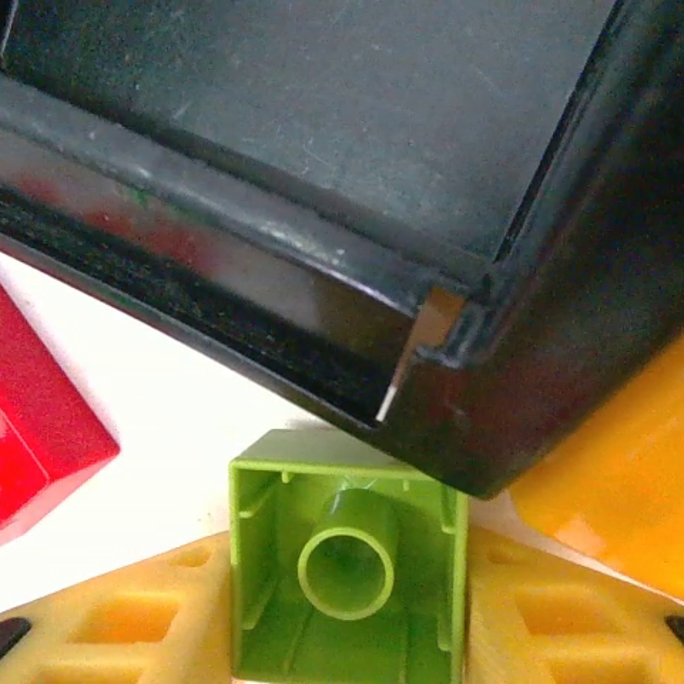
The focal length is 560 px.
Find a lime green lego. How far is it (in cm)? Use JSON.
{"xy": [325, 573], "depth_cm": 7.9}
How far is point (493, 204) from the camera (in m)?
0.085
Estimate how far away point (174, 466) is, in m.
0.104
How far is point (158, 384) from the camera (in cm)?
10.3
